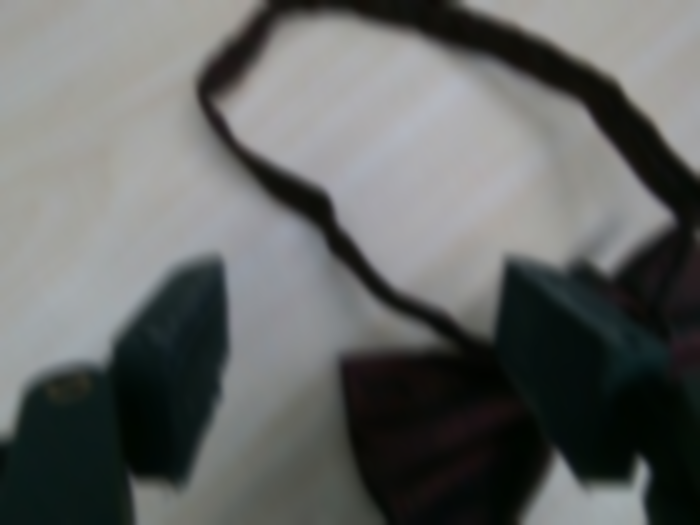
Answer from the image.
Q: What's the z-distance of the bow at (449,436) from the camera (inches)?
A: 4.6 inches.
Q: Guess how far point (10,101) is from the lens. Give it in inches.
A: 6.5 inches.
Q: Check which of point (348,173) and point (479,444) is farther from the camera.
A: Point (348,173).
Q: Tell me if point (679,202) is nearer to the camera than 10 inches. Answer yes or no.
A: Yes.
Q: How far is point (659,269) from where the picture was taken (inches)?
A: 4.8 inches.
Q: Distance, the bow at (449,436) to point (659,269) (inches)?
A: 2.6 inches.
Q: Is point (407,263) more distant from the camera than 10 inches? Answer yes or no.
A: No.
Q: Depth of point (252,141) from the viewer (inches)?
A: 6.3 inches.
